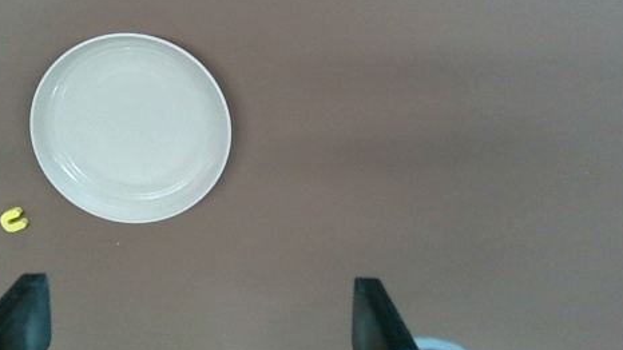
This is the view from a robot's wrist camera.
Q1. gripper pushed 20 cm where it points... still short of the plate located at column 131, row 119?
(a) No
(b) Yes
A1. (b) Yes

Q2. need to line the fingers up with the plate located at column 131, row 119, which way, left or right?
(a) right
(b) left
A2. (b) left

